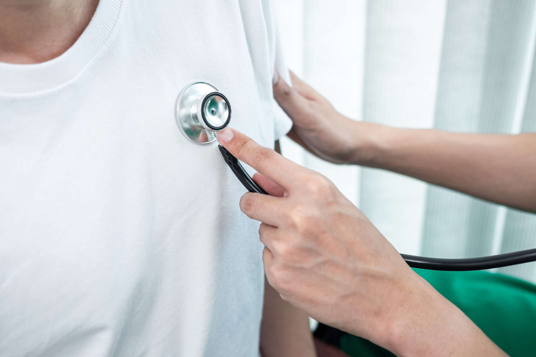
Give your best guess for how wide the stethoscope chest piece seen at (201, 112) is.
1.8 inches.
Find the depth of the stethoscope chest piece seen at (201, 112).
12.6 inches.
